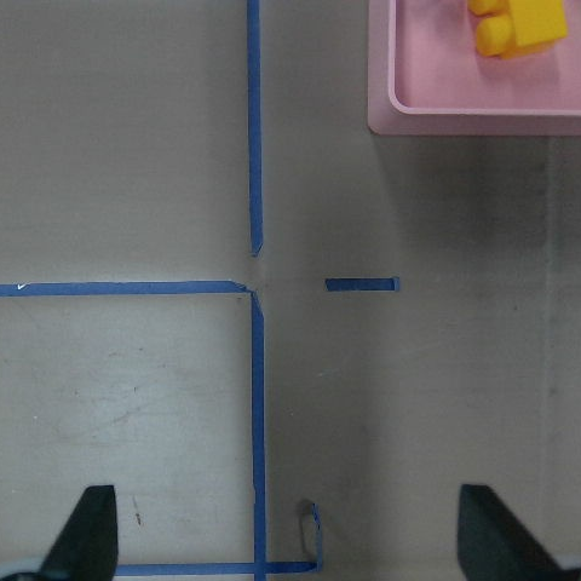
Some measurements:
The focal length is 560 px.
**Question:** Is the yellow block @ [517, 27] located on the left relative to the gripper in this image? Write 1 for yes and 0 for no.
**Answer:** 0

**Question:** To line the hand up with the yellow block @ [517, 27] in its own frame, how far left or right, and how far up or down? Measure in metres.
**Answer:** To line the gripper up with the yellow block @ [517, 27] in its own frame, it should move 0.183 metres right and 0.222 metres up.

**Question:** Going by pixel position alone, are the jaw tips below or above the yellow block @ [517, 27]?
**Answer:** The jaw tips appear below the yellow block @ [517, 27] in the 2D image.

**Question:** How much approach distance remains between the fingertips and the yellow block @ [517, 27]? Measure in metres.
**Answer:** To be level with the yellow block @ [517, 27], the gripper must still advance 0.277 metres.

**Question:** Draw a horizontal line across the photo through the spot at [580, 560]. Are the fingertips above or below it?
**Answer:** The fingertips appear above the spot at [580, 560] in the photo.

